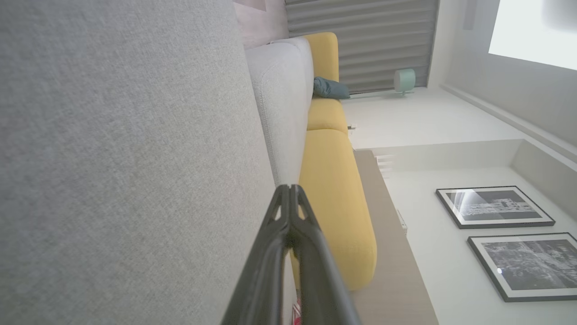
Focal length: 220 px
depth at the spot at pixel (368, 207): 54 inches
depth at the spot at pixel (341, 244): 32 inches
depth at the spot at pixel (172, 196): 7 inches
depth at the spot at pixel (289, 206): 3 inches
depth at the spot at pixel (487, 266): 48 inches
depth at the spot at pixel (401, 242): 44 inches
the spot at pixel (466, 298) ↔ the spot at pixel (368, 207) distance: 27 inches
depth to the spot at pixel (466, 298): 44 inches
